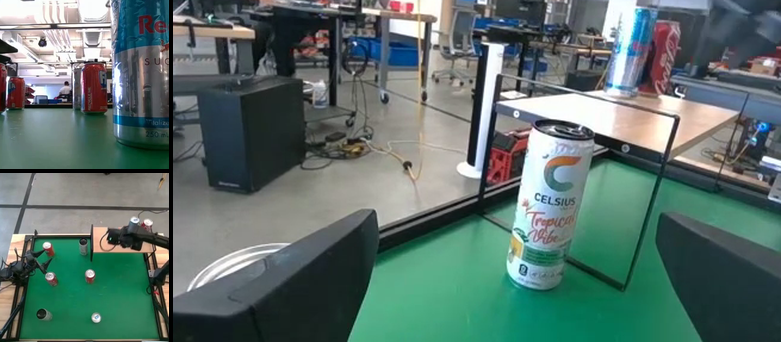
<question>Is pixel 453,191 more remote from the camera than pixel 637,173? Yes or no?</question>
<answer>Yes.</answer>
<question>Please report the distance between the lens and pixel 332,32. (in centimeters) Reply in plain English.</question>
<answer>From the lens, pixel 332,32 is about 278.7cm away.</answer>
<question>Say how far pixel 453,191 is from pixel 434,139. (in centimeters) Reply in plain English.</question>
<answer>The actual distance between pixel 453,191 and pixel 434,139 is close to 87.6cm.</answer>
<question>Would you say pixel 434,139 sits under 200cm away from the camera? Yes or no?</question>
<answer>No.</answer>
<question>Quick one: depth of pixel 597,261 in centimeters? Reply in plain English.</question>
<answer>Relative to the camera, pixel 597,261 sits at a depth of 42.8cm.</answer>
